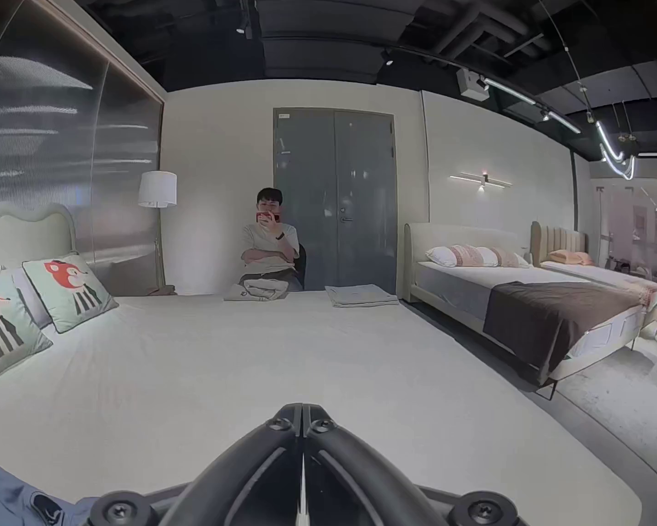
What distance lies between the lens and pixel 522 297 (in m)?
1.327

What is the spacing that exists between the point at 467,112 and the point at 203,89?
11.453 feet

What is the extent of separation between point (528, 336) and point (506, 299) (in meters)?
0.307

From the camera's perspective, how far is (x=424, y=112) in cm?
295.0

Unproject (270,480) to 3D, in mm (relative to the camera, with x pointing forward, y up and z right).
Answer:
(59, -66, -17)

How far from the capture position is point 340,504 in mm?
56

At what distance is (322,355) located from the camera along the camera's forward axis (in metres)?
0.650

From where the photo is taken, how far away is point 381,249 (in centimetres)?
309.7

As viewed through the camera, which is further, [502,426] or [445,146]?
[445,146]

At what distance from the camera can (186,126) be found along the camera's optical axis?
101.20 inches

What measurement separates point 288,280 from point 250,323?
837 millimetres

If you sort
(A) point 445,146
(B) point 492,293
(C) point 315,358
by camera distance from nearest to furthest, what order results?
(C) point 315,358
(B) point 492,293
(A) point 445,146

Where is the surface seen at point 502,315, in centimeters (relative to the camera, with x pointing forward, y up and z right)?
(146.8, -31.5, 116.5)

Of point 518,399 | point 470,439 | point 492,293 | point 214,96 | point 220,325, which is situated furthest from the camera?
point 214,96

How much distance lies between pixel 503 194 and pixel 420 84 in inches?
76.14

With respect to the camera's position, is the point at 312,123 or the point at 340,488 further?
the point at 312,123

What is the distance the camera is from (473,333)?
194.0 centimetres

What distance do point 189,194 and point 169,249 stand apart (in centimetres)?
67.5

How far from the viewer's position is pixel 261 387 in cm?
49.3

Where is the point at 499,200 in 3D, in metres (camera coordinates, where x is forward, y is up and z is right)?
(3.228, 0.963, 2.470)

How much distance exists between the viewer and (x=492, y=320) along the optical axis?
5.099 feet

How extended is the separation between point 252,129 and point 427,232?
2342 mm

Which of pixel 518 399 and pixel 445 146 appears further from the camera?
pixel 445 146
